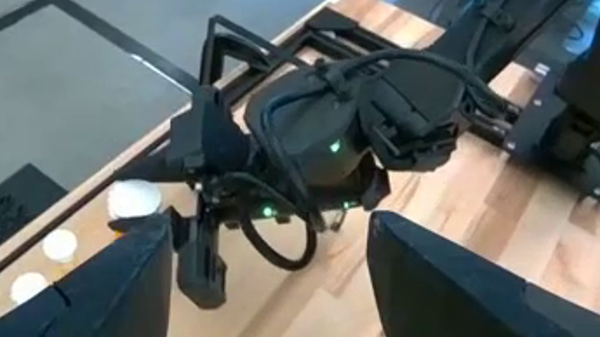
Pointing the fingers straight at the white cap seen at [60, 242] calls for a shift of 14.0 cm to the left and 17.9 cm down.
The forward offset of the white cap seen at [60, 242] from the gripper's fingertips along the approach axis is 30.7 cm.
